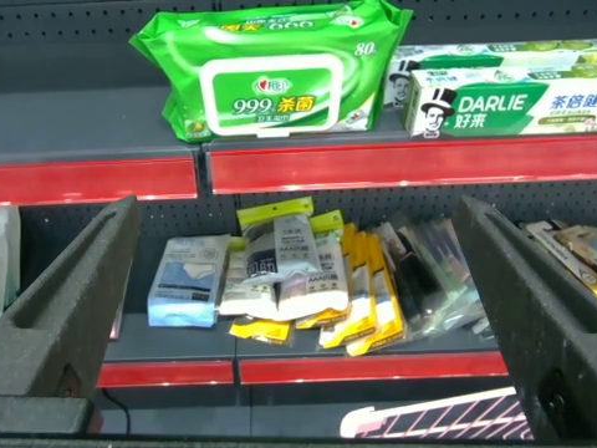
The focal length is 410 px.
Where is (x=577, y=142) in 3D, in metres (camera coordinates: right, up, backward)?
(0.275, 0.081, -0.424)

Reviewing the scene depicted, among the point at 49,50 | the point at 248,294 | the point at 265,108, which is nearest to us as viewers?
the point at 265,108

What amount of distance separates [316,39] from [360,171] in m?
0.134

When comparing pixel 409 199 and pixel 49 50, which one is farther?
pixel 409 199

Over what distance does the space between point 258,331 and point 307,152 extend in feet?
1.442

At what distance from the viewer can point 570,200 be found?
3.033ft

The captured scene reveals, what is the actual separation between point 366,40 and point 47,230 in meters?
0.767

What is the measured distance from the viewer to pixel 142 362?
689 millimetres

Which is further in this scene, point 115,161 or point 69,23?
point 69,23

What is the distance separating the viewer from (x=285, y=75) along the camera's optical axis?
338mm

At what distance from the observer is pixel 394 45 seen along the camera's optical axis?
34.9 centimetres

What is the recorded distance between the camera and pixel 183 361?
69.8 cm

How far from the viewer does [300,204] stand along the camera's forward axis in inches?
33.31

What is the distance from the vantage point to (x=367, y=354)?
0.771m

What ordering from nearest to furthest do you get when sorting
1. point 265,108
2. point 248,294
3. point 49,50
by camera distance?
point 265,108
point 49,50
point 248,294

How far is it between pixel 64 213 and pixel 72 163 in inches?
19.21

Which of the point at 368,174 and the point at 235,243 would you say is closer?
the point at 368,174

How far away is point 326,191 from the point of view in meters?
0.857

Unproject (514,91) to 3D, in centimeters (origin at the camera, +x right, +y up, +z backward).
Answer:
(19.6, 12.1, -38.7)

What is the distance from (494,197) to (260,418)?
0.734 metres

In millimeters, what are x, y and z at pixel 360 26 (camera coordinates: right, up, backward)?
(50, 161, -335)

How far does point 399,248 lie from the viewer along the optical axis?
883 millimetres

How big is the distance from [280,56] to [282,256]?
1.509 ft
